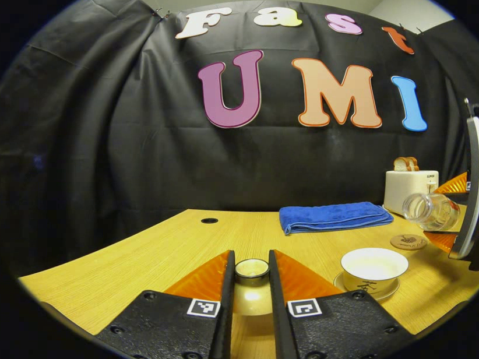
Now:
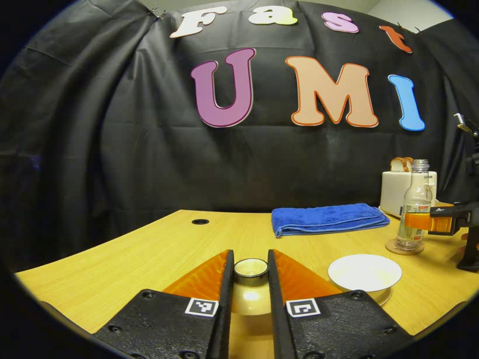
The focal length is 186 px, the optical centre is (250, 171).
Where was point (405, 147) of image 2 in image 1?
[408, 147]
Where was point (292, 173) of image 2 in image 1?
[299, 173]
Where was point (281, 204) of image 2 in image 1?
[288, 203]
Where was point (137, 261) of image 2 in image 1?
[151, 260]
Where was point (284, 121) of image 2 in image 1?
[291, 122]
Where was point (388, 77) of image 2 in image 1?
[392, 78]
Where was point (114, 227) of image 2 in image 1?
[122, 227]
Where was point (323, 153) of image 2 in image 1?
[329, 153]
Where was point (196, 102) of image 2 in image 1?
[203, 103]
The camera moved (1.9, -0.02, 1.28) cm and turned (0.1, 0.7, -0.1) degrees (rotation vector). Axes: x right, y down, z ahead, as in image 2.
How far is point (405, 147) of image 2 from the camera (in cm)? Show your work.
Same point in image 1: (408, 147)
Lens distortion: too large to triangulate
Depth by eye ≈ 54.3 cm
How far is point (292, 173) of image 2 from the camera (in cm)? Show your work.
Same point in image 1: (299, 173)
Lens distortion: small
Without the rotation = (299, 173) rotated by (-0.1, -0.7, 0.1) degrees = (297, 173)
Disparity in x = 297 - 292 = 5 px, too small to triangulate
Depth by eye ≈ 62.9 cm
